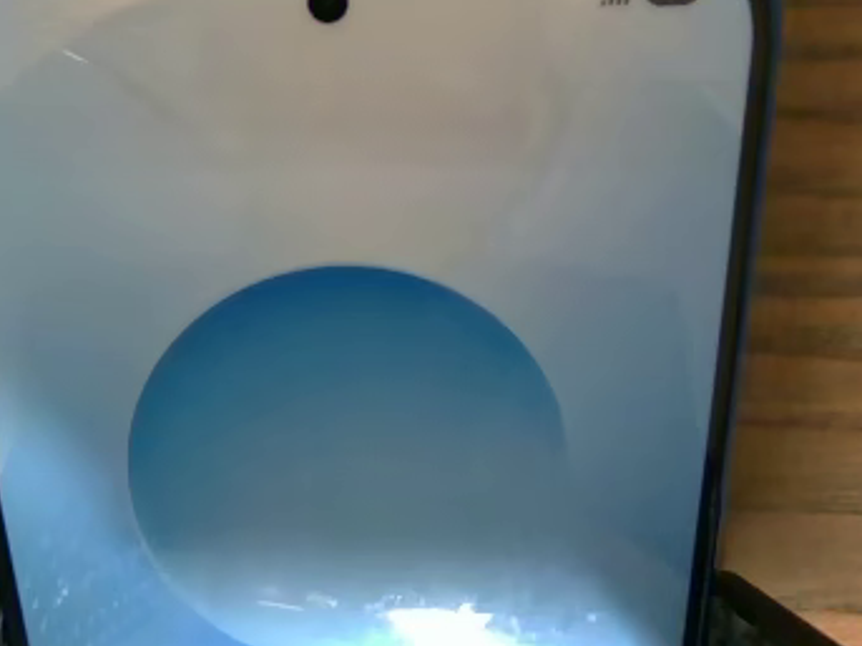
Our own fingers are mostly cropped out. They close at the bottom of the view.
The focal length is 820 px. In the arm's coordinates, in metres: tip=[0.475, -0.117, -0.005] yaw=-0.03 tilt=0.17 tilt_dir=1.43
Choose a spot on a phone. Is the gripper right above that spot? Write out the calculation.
Phone: at (338, 172)
Going straight down, the gripper lands at: (332, 626)
Offset right in the picture: about 0.000 m
Offset up in the picture: about 0.053 m
Picture right, in the arm's axes = (cos(yaw), sin(yaw)) = (cos(-0.03), sin(-0.03)) = (1.000, -0.030)
Picture up, in the arm's axes = (-sin(yaw), cos(yaw)) = (0.030, 1.000)
Move = offset right * picture right + offset up * picture up = 0.000 * (1.000, -0.030) + 0.053 * (0.030, 1.000) = (0.002, 0.053) m
Target = tip + move = (0.475, -0.117) + (0.002, 0.053) = (0.477, -0.064) m
Distance to move = sqrt(0.002^2 + 0.053^2) = 0.053 m
Lined up (within 0.02 m)? 0.053 >= 0.02, so no
